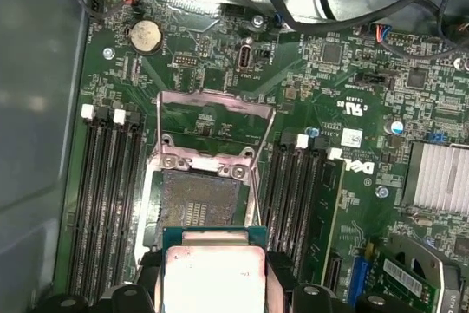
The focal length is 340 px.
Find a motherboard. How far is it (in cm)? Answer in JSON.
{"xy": [222, 116], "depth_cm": 23.0}
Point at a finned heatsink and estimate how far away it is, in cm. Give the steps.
Pixel: (439, 185)
Opposite edges: (438, 210), (445, 146)
Apparent size = √((445 − 438)² + (210 − 146)²) = 64 px
Actual size ≈ 4.1 cm
Distance = focal length × actual size ÷ apparent size = 340 × 4.1 ÷ 64 = 21.8 cm
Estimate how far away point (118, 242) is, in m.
0.23
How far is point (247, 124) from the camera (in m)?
0.23
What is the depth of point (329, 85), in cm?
22.8
